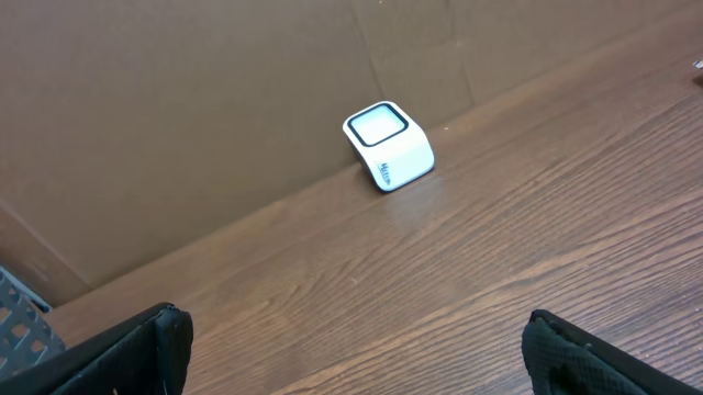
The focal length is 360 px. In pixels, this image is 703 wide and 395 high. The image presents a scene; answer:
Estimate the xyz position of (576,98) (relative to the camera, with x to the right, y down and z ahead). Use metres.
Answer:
(0.319, -0.145, 0.508)

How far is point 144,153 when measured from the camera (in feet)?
1.931

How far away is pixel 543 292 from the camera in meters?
0.275

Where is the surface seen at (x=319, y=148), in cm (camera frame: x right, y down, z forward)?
(-6.1, -8.8, 62.7)

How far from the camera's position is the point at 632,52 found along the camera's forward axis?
0.558 m

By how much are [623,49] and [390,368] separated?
63.6 centimetres

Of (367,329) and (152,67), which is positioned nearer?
(367,329)

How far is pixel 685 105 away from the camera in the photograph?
39.5 centimetres

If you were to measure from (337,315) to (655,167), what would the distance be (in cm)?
33.6

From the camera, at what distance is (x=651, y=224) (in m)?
0.287

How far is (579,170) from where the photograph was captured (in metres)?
0.377

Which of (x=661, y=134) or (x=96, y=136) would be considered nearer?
(x=661, y=134)

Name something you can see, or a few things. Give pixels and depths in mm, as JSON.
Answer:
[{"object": "scanner", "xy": [387, 147], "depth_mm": 479}, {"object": "brown cardboard wall", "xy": [220, 89], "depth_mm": 560}]

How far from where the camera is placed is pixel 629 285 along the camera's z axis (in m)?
0.252

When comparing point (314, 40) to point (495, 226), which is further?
point (314, 40)

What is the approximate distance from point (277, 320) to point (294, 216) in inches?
8.31

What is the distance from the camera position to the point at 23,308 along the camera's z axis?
0.319m

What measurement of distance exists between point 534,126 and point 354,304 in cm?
35.3
